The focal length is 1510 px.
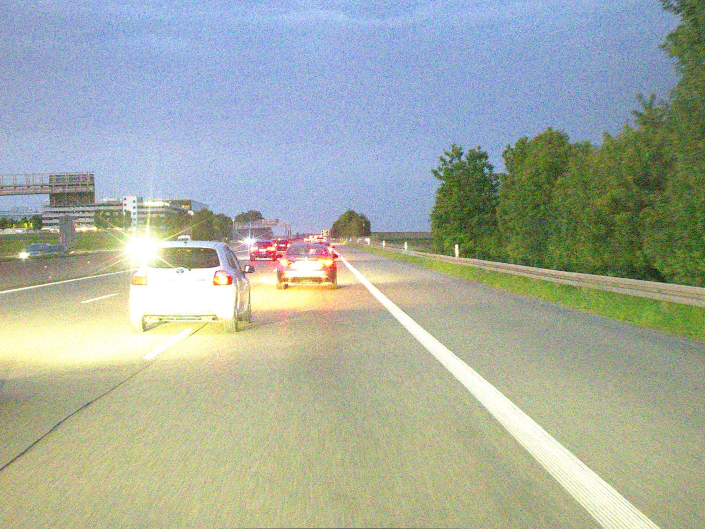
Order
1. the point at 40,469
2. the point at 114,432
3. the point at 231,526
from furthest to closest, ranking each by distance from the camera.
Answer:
the point at 114,432, the point at 40,469, the point at 231,526

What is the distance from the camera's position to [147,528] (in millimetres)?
8064

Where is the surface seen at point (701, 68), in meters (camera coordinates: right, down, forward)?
(7.94, -4.44, 34.47)

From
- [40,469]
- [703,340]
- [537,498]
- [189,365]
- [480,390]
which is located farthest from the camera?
[703,340]

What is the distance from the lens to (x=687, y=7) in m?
34.6

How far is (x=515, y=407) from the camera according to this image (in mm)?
13978

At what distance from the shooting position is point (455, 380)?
1665cm

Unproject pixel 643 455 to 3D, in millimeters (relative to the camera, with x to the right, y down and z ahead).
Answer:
(2080, 1353, 10830)

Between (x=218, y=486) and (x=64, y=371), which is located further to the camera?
(x=64, y=371)

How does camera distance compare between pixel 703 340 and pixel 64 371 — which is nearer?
pixel 64 371

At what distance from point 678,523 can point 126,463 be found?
3971mm

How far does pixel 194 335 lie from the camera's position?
2425 cm

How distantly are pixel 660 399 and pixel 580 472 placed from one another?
16.2ft

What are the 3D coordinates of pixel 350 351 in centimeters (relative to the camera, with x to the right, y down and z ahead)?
(-2, 120, 2099)

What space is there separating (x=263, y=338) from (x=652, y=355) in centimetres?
624

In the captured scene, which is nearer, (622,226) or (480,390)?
(480,390)

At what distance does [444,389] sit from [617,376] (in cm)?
250

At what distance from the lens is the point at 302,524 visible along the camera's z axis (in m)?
8.19

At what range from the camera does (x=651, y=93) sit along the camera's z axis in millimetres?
46008

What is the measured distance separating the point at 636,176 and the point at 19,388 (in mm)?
30542

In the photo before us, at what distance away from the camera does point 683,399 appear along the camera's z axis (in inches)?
580

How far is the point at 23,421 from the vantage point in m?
12.9

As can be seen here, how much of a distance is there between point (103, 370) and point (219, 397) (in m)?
3.43
